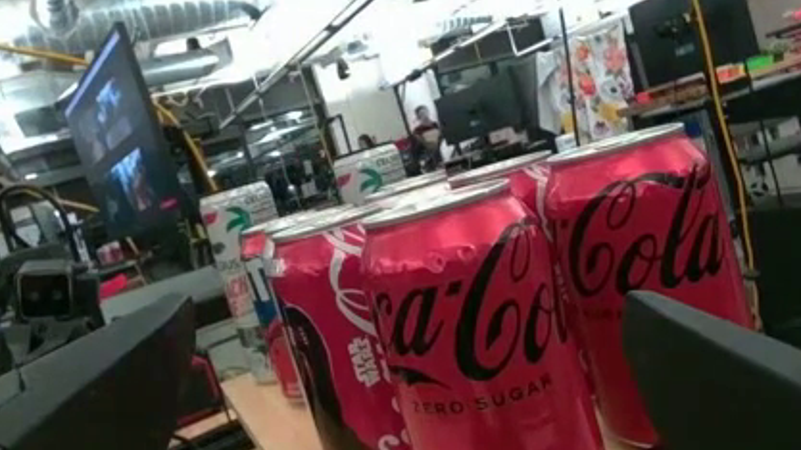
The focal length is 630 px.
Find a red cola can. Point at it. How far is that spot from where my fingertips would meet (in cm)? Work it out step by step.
Where the fingertips would meet: at (419, 314), depth ≈ 10.9 cm
Red cola can: at (479, 341), depth ≈ 19.2 cm
Forward = object depth - fingertip depth = 19.2 - 10.9 = 8.3 cm
Right of the fingertips ≈ 2.6 cm
Down from the fingertips ≈ 2.2 cm
Straight-line distance = sqrt(forward^2 + right^2 + down^2) = sqrt(8.3^2 + 2.6^2 + 2.2^2) = 9.0 cm
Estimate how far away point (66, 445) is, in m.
0.070
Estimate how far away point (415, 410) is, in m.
0.207
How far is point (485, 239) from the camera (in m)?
0.192
